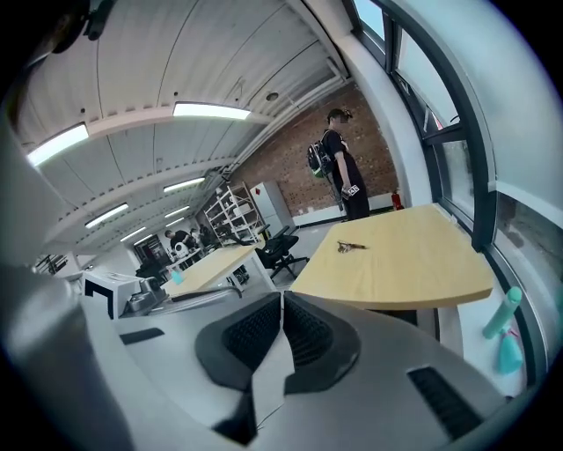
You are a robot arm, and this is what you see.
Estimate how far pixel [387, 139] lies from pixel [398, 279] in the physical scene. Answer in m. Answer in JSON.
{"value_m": 2.41}
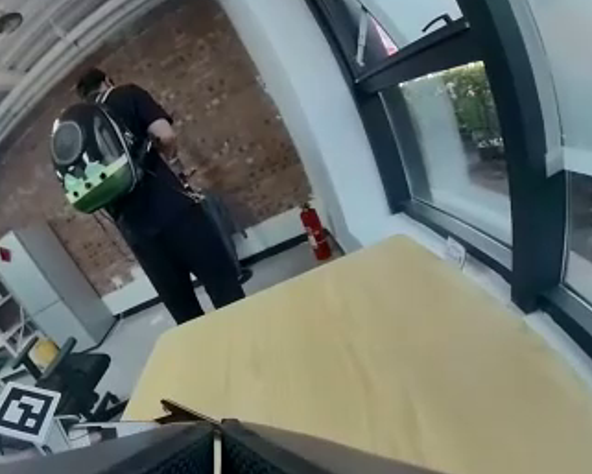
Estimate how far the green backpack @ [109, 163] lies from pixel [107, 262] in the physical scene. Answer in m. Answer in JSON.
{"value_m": 2.23}
